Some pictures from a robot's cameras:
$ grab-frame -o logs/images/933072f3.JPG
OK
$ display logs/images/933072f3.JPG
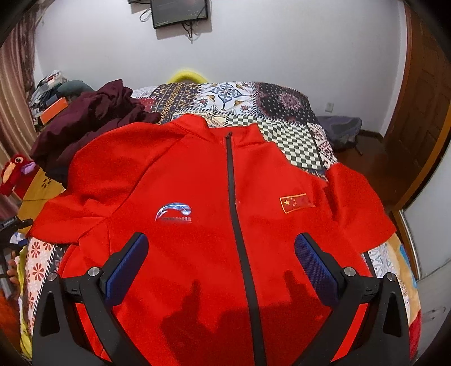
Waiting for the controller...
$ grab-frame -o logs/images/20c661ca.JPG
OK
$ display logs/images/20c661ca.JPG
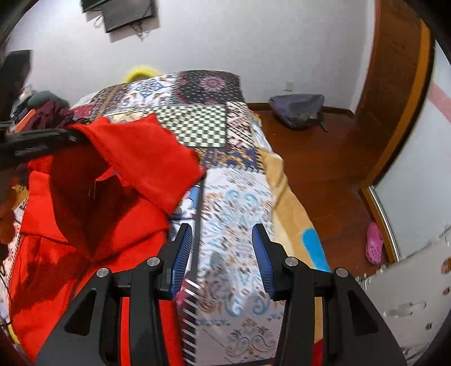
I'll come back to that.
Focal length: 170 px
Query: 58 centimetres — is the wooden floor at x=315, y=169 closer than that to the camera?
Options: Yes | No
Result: No
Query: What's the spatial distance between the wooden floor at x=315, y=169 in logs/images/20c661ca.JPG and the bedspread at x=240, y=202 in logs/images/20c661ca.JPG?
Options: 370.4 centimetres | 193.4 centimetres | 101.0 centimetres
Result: 101.0 centimetres
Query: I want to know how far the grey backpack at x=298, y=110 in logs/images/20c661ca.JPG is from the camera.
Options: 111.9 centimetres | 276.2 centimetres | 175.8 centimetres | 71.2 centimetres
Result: 111.9 centimetres
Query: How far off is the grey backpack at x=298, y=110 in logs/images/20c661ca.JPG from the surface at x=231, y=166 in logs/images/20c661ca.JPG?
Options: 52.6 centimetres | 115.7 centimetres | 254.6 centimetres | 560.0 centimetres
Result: 115.7 centimetres
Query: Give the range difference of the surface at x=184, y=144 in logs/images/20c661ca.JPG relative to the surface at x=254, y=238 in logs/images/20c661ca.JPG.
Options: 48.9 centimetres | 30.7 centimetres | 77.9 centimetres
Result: 30.7 centimetres
